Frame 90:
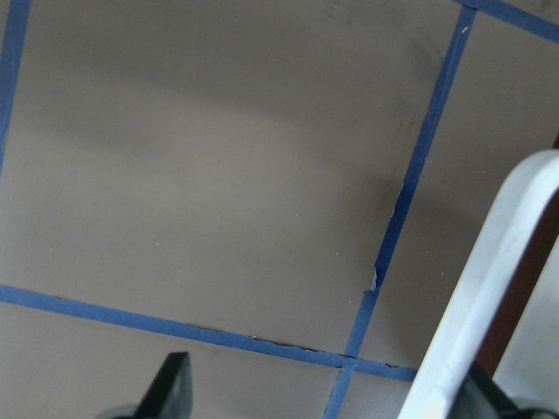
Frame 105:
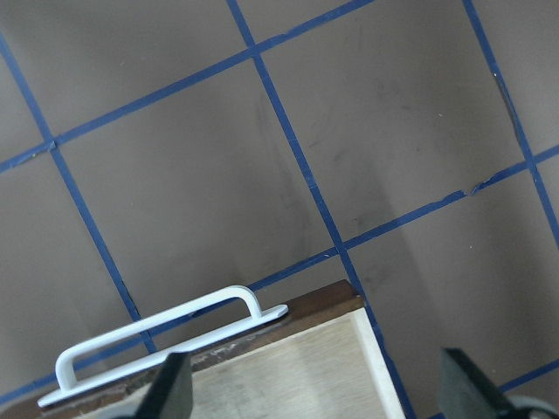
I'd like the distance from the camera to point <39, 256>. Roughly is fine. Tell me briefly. Point <39, 256> has a depth from the camera of 45 centimeters.
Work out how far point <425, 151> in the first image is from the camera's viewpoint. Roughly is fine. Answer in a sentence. Along the camera's viewing axis, point <425, 151> in the first image is 25 centimeters out.
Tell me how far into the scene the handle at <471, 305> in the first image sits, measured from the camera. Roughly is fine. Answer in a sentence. Measured from the camera, the handle at <471, 305> in the first image is 12 centimeters away.
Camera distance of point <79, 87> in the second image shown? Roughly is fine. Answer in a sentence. From where the picture was taken, point <79, 87> in the second image shown is about 44 centimeters away.
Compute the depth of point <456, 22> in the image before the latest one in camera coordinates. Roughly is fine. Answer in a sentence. Point <456, 22> in the image before the latest one has a depth from the camera of 24 centimeters.
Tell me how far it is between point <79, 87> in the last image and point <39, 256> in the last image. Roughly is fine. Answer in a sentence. The 3D distance between point <79, 87> in the last image and point <39, 256> in the last image comes to 19 centimeters.
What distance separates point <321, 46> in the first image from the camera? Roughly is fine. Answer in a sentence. The distance between the lens and point <321, 46> in the first image is 23 centimeters.
